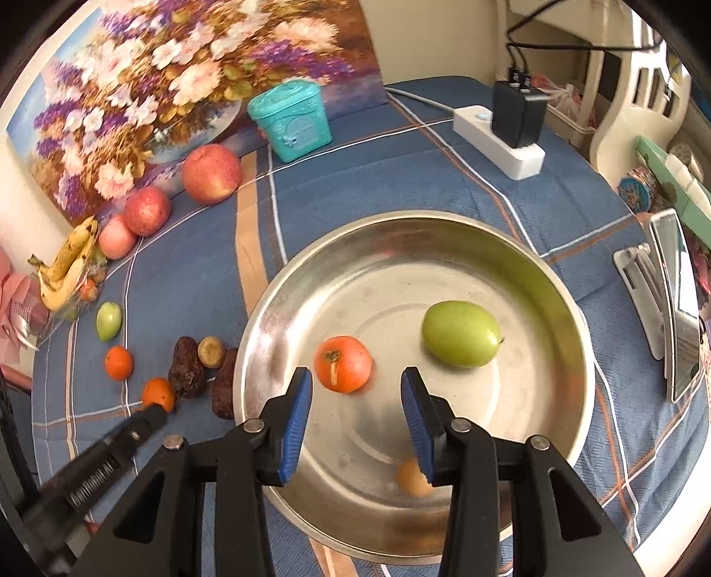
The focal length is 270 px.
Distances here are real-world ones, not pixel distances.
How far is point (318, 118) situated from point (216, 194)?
0.151 meters

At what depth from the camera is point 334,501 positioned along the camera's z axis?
14.3cm

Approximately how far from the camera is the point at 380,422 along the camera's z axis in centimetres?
16.9

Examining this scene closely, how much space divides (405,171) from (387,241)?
102mm

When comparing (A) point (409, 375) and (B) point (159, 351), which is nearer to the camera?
(A) point (409, 375)

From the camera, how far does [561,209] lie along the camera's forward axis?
7.84 inches

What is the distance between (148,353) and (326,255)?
0.736 feet

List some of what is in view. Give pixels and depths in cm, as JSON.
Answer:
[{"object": "round shiny steel pan", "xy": [444, 219], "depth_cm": 18.4}, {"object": "brownish blob", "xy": [410, 477], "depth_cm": 14.0}, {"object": "stemmed orange mandarin", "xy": [342, 363], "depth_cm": 15.9}, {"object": "bigger green fruit", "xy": [461, 333], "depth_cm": 15.4}]

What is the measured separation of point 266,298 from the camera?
0.610 ft

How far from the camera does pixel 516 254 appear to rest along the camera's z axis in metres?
0.164

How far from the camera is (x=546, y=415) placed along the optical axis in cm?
13.8

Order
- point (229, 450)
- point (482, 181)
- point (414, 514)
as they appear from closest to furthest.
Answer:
point (229, 450)
point (414, 514)
point (482, 181)

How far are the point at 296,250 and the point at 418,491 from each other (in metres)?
0.209

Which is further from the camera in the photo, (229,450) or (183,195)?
(183,195)

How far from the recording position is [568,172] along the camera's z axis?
21.4 centimetres

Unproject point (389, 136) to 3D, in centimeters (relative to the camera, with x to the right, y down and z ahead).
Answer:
(4.2, -20.4, 28.3)

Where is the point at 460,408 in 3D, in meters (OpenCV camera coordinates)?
(0.070, 0.069, 0.162)

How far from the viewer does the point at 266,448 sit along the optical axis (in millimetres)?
70
